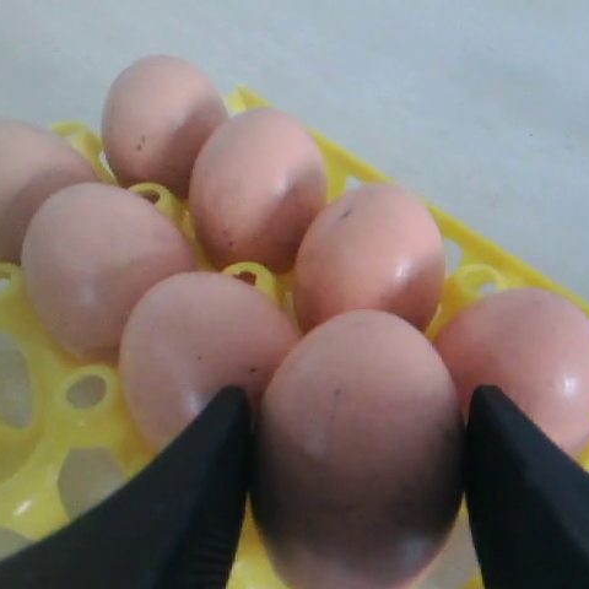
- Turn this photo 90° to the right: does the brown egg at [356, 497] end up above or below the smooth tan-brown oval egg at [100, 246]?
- Below
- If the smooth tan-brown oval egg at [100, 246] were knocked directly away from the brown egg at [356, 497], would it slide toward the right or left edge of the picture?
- Left
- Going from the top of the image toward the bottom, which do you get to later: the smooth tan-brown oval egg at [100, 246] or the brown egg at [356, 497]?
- The brown egg
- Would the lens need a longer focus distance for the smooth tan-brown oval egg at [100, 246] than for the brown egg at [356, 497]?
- Yes
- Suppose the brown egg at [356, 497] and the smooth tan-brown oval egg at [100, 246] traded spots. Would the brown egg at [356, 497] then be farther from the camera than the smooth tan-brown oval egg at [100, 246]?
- Yes
